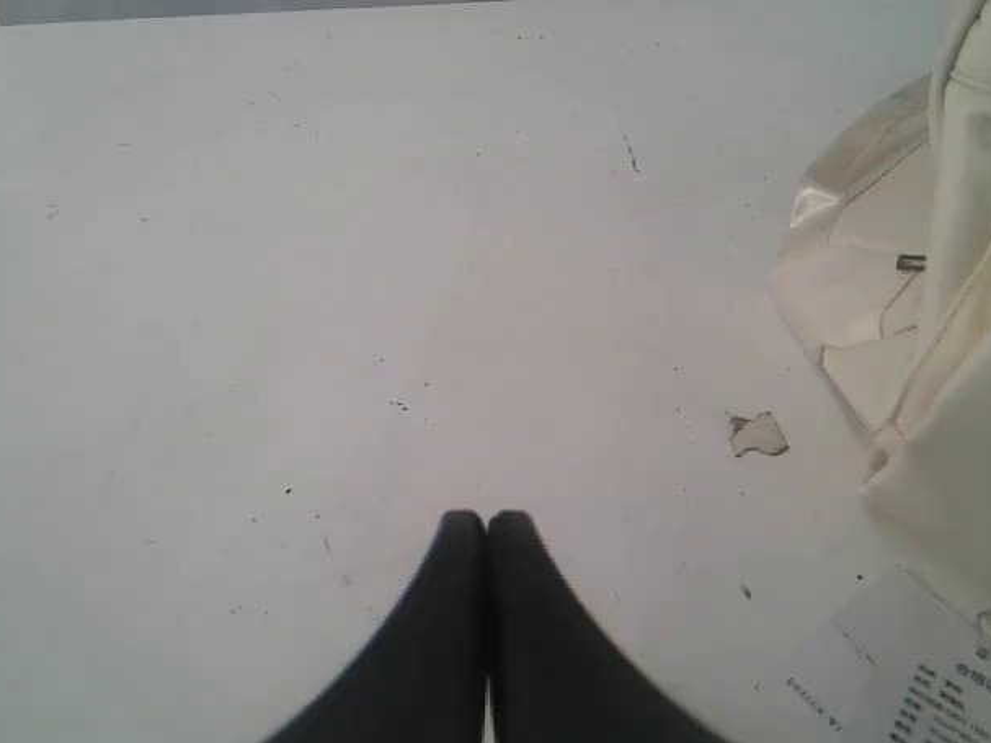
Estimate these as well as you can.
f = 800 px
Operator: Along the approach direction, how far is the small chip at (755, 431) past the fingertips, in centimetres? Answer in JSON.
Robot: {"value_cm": 17.2}
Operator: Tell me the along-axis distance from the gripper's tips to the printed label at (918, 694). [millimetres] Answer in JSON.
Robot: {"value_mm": 79}
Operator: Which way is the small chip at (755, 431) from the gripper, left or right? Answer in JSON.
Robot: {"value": "right"}
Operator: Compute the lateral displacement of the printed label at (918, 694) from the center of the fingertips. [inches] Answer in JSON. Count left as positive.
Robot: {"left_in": -4.8}
